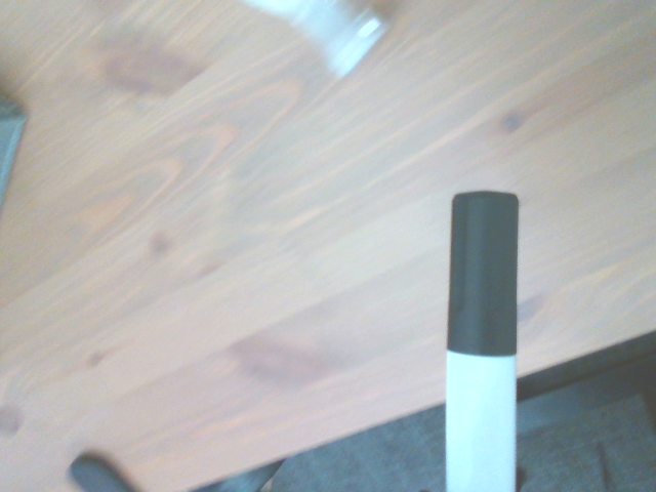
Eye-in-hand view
lens-to-surface at (356,414) distance: 36.5 centimetres
the surface at (197,207) depth: 34.2 centimetres
camera range to the surface at (434,201): 30.8 centimetres
depth difference (the surface at (294,474) farther than the surface at (518,79)): 99.4 centimetres
est. distance the surface at (379,396) to the surface at (356,414): 2.0 centimetres
the surface at (67,188) distance from viewpoint: 35.8 centimetres
camera-to-surface at (379,396) distance: 35.6 centimetres
